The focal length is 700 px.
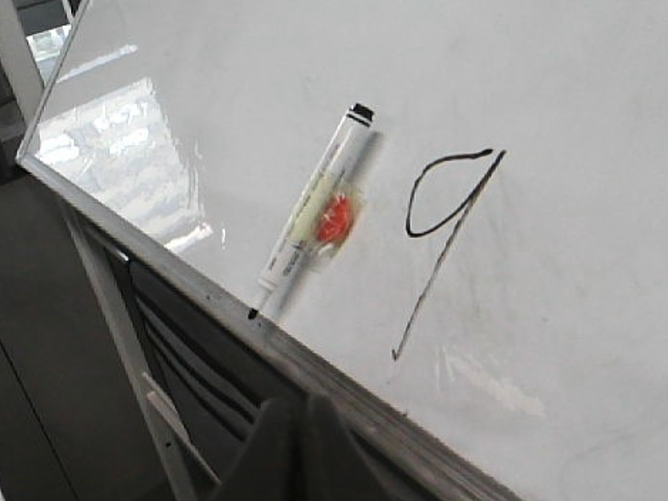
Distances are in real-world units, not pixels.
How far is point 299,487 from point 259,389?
18.84 inches

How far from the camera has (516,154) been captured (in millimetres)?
328

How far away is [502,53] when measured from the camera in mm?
352

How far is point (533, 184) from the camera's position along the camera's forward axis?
0.317 m

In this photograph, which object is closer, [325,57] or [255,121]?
[325,57]

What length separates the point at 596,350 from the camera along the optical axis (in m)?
0.275

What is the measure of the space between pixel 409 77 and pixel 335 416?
1.043 ft

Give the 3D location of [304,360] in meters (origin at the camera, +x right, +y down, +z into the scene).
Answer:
(-0.017, 0.061, 0.385)

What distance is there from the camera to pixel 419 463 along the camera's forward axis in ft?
1.015

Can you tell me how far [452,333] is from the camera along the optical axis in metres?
0.323

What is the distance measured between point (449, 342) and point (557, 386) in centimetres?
5.6

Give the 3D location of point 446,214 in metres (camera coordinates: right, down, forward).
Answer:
(0.055, -0.018, 0.347)

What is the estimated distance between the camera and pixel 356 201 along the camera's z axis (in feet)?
1.298

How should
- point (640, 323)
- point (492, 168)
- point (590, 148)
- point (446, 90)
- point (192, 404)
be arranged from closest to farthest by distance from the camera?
point (640, 323) → point (590, 148) → point (492, 168) → point (446, 90) → point (192, 404)

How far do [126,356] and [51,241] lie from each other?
0.215 m

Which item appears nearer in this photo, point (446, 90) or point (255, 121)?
point (446, 90)

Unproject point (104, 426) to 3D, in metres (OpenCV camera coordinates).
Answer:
(-0.417, 0.320, 1.247)

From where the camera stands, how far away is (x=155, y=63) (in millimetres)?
652

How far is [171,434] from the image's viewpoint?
120.0 cm

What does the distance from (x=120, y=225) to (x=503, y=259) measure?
0.399m

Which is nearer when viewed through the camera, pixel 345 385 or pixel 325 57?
pixel 345 385

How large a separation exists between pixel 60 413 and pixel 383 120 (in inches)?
39.58

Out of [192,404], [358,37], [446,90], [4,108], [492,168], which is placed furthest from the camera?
[4,108]
